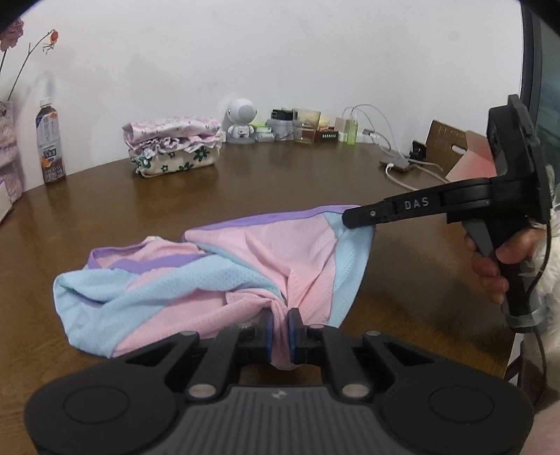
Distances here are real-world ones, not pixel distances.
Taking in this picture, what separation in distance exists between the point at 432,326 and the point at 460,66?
5.107ft

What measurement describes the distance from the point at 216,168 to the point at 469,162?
0.695 metres

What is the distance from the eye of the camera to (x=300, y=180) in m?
0.467

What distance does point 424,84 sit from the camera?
1079 millimetres

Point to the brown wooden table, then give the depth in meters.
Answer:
(280,182), 0.450 meters

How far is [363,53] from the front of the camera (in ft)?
2.610

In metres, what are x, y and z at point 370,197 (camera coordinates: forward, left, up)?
(0.437, -0.162, 0.101)

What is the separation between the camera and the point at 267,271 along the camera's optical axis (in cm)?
20.9

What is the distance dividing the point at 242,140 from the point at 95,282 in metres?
0.620

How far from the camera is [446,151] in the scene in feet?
3.590

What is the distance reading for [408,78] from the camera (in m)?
1.012

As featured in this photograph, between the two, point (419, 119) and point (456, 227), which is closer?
point (456, 227)

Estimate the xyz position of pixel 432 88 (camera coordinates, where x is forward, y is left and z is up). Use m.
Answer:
(1.059, -0.862, 0.935)

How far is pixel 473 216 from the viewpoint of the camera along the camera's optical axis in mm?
172

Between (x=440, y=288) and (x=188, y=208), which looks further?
(x=188, y=208)

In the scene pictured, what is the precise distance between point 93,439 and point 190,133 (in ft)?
1.615

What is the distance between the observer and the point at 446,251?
31.3cm

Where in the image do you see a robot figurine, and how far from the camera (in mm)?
[242,120], 664 mm
